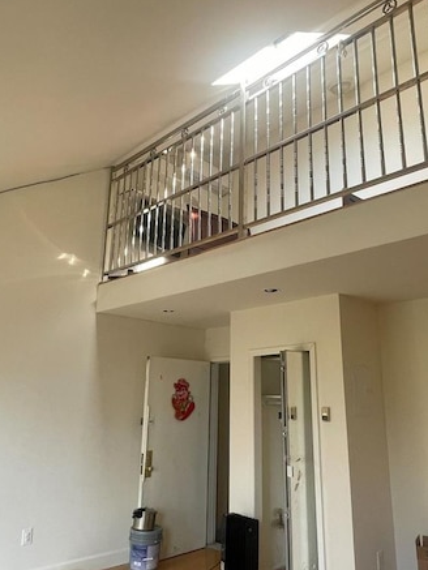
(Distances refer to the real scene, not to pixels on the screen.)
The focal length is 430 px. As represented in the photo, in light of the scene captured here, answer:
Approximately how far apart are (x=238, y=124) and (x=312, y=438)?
2810mm

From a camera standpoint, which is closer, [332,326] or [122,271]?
[332,326]

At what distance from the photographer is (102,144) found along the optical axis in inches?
157

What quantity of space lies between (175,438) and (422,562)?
2.56m

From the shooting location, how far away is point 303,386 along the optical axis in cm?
350

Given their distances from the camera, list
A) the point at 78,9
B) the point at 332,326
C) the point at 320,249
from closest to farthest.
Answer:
1. the point at 78,9
2. the point at 320,249
3. the point at 332,326

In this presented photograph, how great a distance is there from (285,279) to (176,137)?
2.03m

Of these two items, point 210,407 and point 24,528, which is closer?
point 24,528

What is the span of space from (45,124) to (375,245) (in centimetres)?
233

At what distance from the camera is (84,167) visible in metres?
4.47

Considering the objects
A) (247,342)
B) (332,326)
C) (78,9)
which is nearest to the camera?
(78,9)

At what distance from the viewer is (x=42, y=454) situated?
12.9 feet

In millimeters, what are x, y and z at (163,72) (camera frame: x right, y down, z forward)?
(-322, -1411, 2919)

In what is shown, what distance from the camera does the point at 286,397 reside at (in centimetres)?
333

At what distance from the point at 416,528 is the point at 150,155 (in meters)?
4.07

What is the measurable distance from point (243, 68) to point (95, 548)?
4481 mm

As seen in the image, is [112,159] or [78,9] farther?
[112,159]

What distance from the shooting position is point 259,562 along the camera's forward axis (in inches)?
136

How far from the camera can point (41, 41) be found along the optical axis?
7.10ft

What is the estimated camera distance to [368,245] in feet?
7.84

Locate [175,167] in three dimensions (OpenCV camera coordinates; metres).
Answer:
(-0.35, -1.11, 4.15)

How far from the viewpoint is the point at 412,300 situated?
3558mm

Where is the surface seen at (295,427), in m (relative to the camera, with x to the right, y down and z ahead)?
(0.67, 1.15, 3.44)
